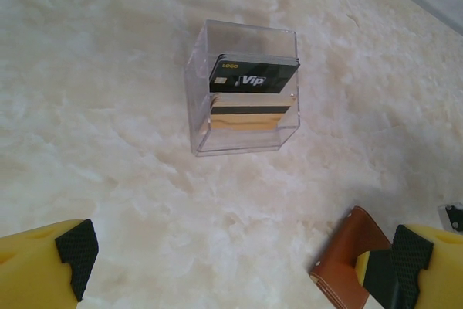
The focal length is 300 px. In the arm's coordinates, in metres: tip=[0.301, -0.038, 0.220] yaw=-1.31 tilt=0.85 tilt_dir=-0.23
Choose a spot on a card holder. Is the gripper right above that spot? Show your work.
Card holder: pixel (347, 263)
Where the gripper would land: (133, 218)
Offset right in the picture ≈ 0.233 m
Offset up in the picture ≈ -0.052 m
Picture right, in the arm's axes = (cos(yaw), sin(yaw)) = (cos(-1.31), sin(-1.31)) = (0.258, -0.966)
Picture up, in the arm's axes = (-sin(yaw), cos(yaw)) = (0.966, 0.258)
Move = offset right · picture right + offset up · picture up = 0.233 · (0.258, -0.966) + (-0.052) · (0.966, 0.258) = (0.010, -0.238) m
Target = tip + move = (0.301, -0.038) + (0.010, -0.238) = (0.311, -0.276) m
Distance to move = √(0.010² + (-0.238)²) = 0.238 m
Lined up (within 0.02 m)? 0.238 ≥ 0.02, so no
